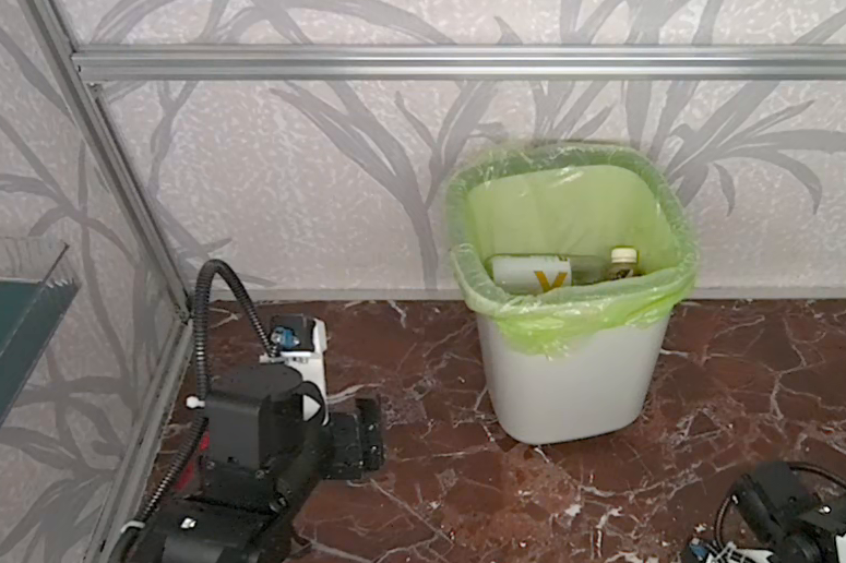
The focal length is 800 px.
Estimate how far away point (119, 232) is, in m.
1.119
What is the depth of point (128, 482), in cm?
107.6
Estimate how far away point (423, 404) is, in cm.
111.7
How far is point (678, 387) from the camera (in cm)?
113.1
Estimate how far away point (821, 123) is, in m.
1.068
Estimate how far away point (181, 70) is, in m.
0.985
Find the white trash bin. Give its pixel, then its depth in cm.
(532, 397), 97.7 cm
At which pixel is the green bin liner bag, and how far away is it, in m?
(584, 203), 1.008 m
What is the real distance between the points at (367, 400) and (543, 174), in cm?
41.4
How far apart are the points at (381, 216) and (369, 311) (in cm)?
15.1
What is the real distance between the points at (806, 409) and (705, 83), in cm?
45.7
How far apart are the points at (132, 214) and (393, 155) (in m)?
0.373
